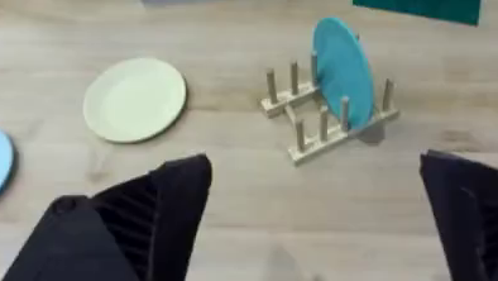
The real-world width of the pale yellow plate is close to 4.6 inches.
